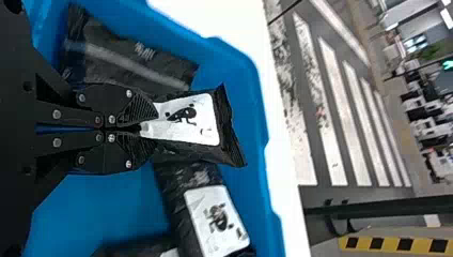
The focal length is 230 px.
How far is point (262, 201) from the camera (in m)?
0.26
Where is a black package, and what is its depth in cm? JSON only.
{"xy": [209, 232], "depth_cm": 21.0}
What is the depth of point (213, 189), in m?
0.24
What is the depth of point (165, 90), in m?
0.25
